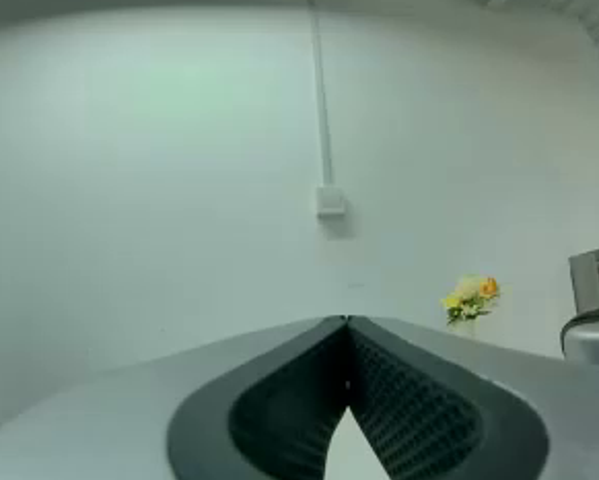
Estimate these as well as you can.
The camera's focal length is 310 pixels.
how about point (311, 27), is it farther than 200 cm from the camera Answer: No.
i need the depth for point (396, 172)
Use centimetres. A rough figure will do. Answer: ~103 cm.
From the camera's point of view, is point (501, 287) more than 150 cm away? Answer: No.
